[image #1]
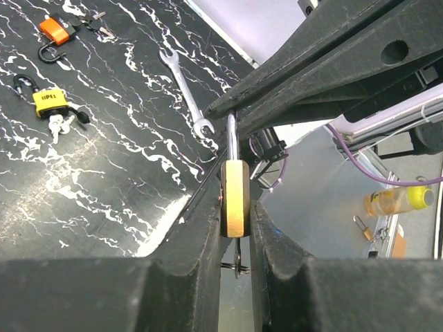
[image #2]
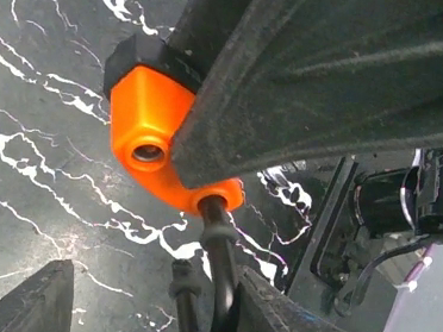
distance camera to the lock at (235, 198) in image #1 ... 118mm.
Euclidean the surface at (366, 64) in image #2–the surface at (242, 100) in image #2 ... 26mm.
